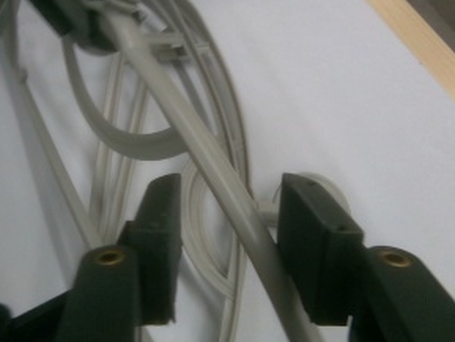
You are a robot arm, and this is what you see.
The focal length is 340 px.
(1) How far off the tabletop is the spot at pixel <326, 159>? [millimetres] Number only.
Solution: 0
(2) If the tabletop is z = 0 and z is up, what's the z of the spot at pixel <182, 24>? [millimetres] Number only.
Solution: 16
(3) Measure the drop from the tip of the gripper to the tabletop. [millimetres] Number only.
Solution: 139
